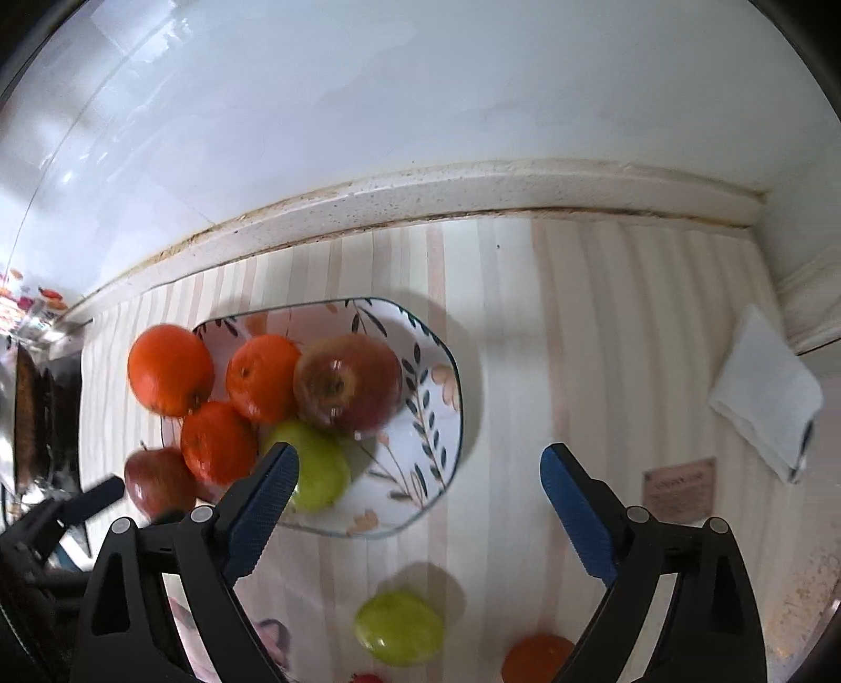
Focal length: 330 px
How much distance separates the camera from the dark red apple @ column 347, row 384? 0.165 meters
Camera-to-striped counter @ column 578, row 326 range? 0.208 meters
Does a 0.1 meters opening suffice to grasp the dark red apple @ column 347, row 384 across its width? yes
Checking: how far is the floral plate from my camera right now? 0.196 meters
From the camera, how far is the loose green apple @ column 400, row 628? 0.144 meters
